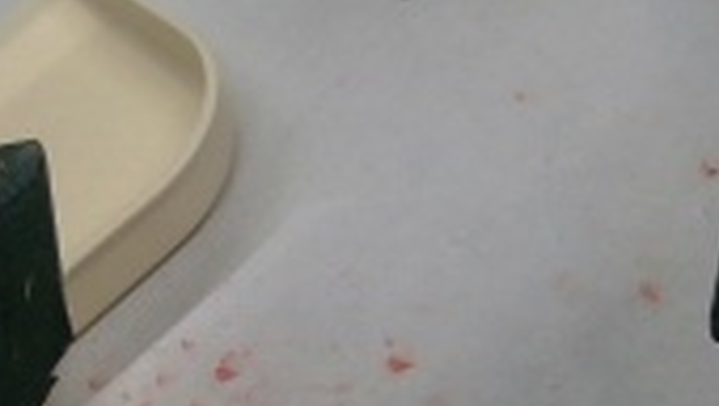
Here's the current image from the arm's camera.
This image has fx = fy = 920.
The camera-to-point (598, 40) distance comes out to 0.20 m.
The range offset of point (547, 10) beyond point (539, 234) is 0.03 m.
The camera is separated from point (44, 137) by 0.22 m.
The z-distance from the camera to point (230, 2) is 0.23 m.
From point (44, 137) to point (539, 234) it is 0.12 m.
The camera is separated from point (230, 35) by 0.23 m.
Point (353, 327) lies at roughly 0.17 m from the camera.
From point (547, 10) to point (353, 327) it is 0.09 m.
